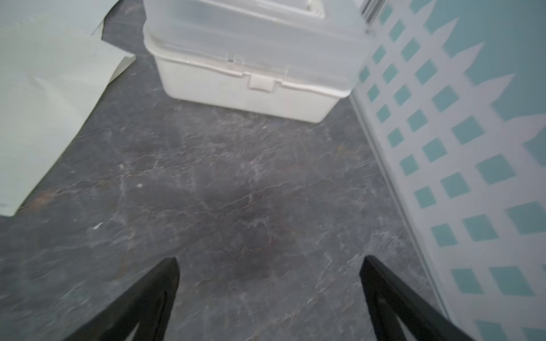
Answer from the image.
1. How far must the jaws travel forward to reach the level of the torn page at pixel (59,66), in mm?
216 millimeters more.
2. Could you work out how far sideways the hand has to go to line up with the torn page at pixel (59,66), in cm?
About 28.0 centimeters left.
